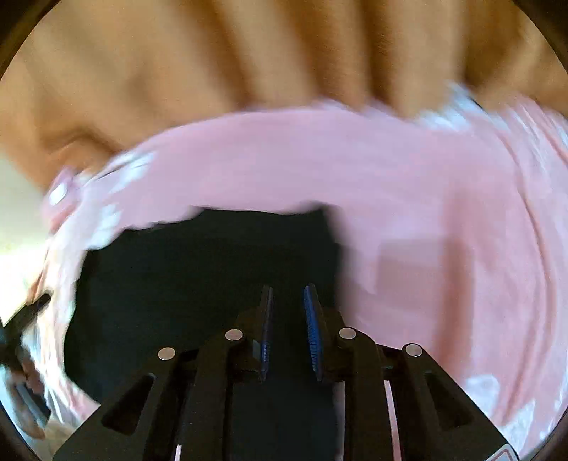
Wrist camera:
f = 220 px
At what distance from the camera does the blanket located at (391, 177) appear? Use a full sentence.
The camera is separated from the blanket located at (391, 177) by 30.2 cm.
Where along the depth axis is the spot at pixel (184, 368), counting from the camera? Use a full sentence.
In camera coordinates, the spot at pixel (184, 368) has a depth of 6.4 cm.
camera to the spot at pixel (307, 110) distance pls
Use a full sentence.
The range from the camera to the spot at pixel (307, 110) is 38.9 cm.
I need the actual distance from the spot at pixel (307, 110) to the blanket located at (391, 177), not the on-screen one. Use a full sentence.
The blanket located at (391, 177) lies at a distance from the spot at pixel (307, 110) of about 22.1 cm.
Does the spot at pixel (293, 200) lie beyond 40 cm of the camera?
nope
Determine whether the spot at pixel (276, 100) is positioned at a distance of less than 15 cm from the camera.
nope
